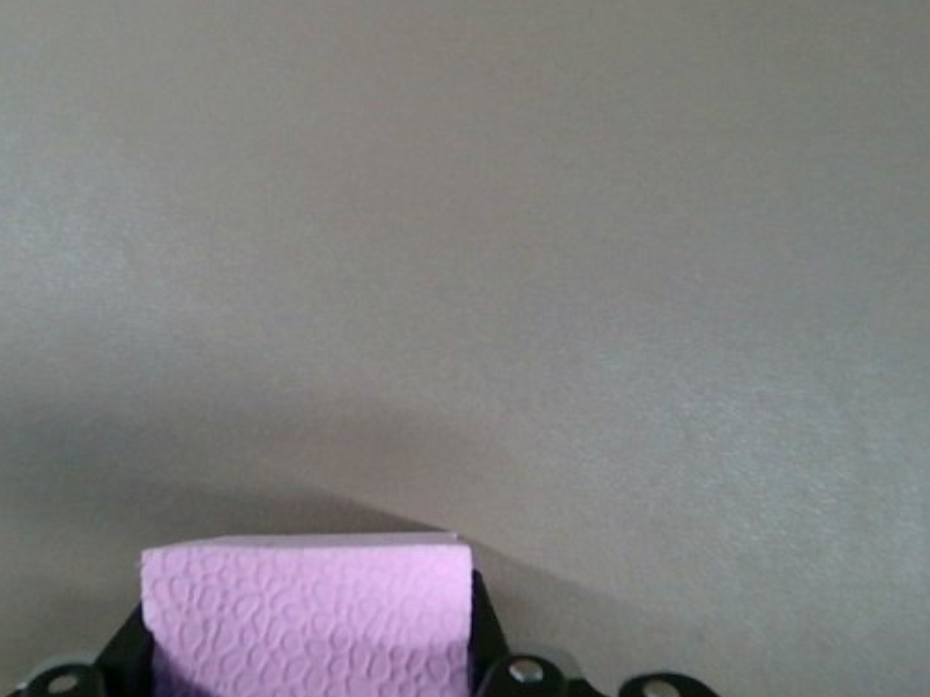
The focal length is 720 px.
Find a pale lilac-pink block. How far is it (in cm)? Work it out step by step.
Location: (312, 653)
Edge pixels: (155, 658), (466, 658)
Size in the image = 466 - 155 = 311 px
Physical size: about 5.5 cm
Depth = focal length * physical size / size in the image = 720 * 5.5 / 311 = 12.7 cm
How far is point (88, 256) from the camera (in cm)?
21.0
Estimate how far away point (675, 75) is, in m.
0.197
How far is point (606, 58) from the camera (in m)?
0.200
